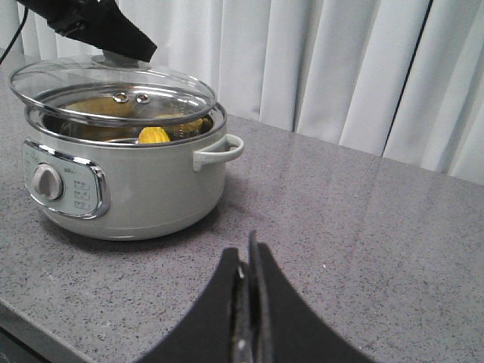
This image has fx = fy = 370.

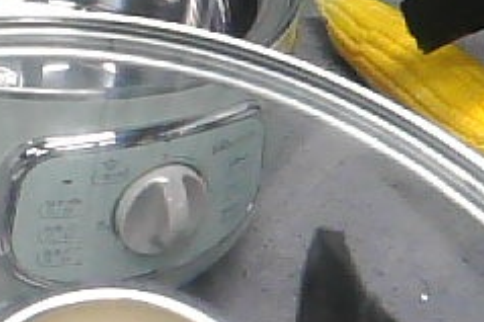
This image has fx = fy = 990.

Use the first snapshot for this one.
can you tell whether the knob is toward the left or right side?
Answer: left
